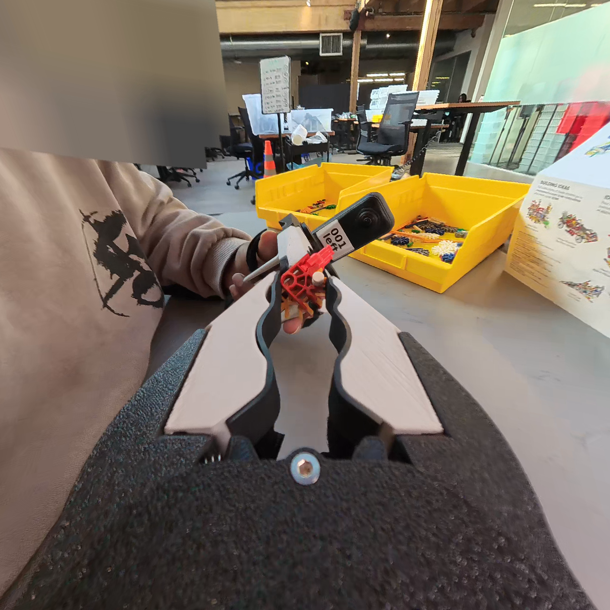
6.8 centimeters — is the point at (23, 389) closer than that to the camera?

No

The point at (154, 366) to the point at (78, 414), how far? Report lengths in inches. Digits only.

3.3

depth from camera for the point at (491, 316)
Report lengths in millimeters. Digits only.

327

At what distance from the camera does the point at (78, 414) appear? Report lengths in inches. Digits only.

7.7

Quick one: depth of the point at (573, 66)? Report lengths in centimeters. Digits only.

333.2

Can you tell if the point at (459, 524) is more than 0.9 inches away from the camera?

Yes

